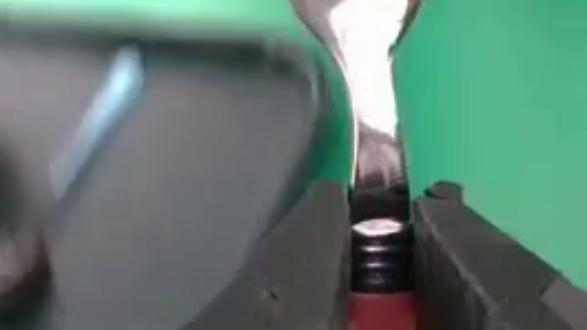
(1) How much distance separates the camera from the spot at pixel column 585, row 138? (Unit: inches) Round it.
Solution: About 14 inches.
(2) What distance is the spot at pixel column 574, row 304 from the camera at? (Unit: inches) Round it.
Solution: It's about 3 inches away.
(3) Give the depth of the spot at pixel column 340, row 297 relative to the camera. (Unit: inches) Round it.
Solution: Depth: 3 inches.
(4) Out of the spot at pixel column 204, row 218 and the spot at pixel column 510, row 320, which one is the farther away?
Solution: That's the spot at pixel column 204, row 218.
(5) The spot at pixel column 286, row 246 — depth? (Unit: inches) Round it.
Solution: About 3 inches.
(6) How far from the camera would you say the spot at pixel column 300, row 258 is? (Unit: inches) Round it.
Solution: Depth: 3 inches.
